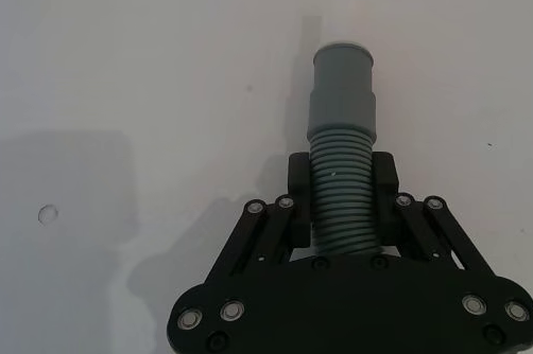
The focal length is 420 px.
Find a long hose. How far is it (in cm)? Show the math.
Pixel: (341, 218)
Edge pixels: (310, 150), (372, 148)
Size in pixels = √((372 - 310)² + (150 - 148)²) = 62 px
Physical size ≈ 2.3 cm
Distance from the camera = focal length · physical size / size in pixels = 420 · 2.3 / 62 = 15.6 cm
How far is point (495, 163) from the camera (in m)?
0.159
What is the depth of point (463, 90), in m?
0.172
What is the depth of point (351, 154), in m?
0.155
